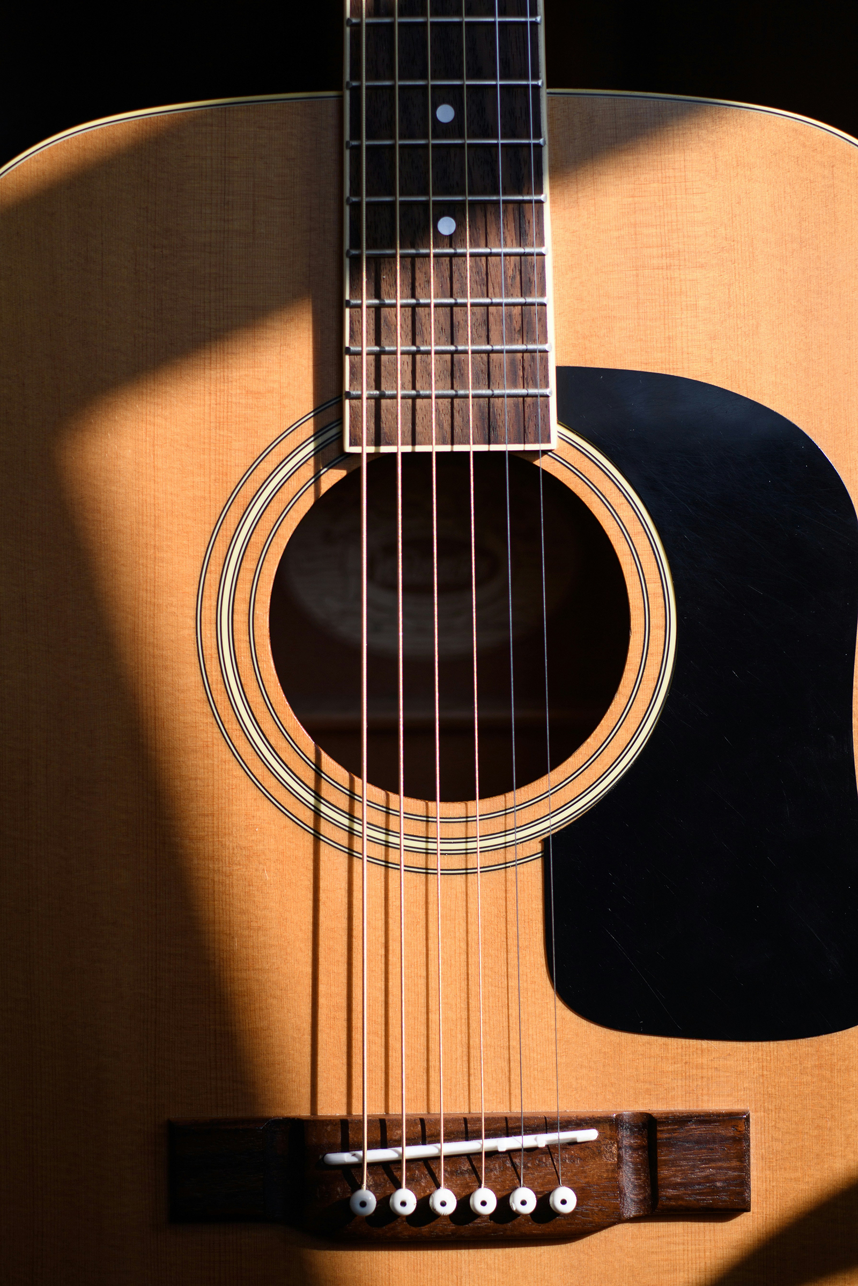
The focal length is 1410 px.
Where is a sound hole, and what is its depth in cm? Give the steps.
Location: (563, 641)
Opposite edges: (270, 620), (628, 628)
Apparent size = √((628 − 270)² + (628 − 620)²) = 358 px
True size ≈ 10.7 cm
Distance from the camera = focal length × true size / apparent size = 1410 × 10.7 / 358 = 42.1 cm
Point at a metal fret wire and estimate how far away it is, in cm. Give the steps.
Location: (454, 394)
Opposite edges: (346, 394), (549, 391)
Apparent size = √((549 − 346)² + (394 − 391)²) = 203 px
True size ≈ 4.9 cm
Distance from the camera = focal length × true size / apparent size = 1410 × 4.9 / 203 = 34.0 cm
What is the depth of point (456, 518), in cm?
41.7
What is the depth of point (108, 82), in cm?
46.1
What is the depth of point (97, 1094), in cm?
32.8
